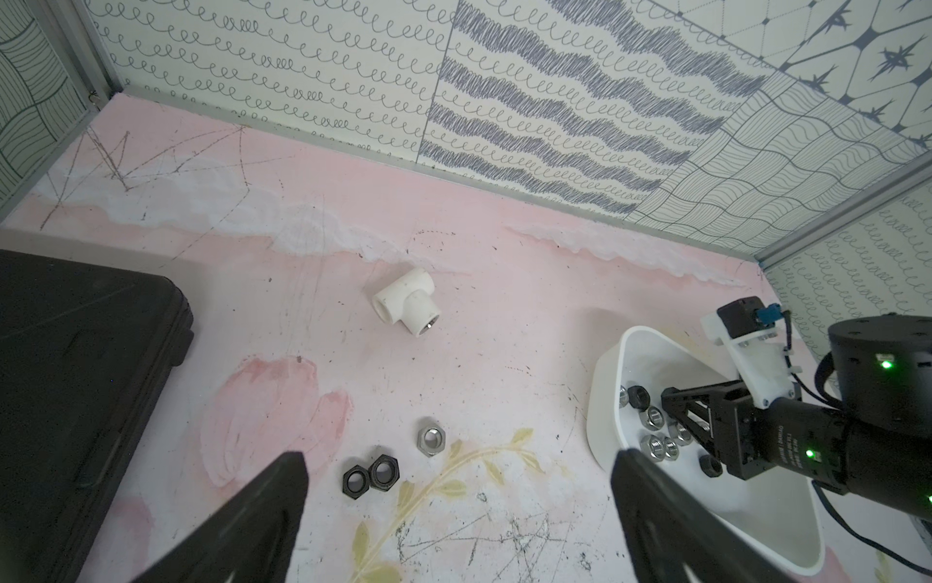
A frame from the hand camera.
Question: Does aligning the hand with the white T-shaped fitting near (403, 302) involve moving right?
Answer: no

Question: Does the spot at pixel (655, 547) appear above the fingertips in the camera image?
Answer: no

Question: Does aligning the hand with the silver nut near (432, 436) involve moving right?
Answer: no

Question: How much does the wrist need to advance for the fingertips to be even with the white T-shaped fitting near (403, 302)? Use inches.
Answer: about 8.9 in

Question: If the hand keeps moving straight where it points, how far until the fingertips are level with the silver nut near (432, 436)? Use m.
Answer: about 0.148 m

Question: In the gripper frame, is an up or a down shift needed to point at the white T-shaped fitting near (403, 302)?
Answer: down

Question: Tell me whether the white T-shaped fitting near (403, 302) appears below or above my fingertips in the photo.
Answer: above

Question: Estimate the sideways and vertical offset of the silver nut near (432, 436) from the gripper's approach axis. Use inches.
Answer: 1.0 in left; 6.5 in down

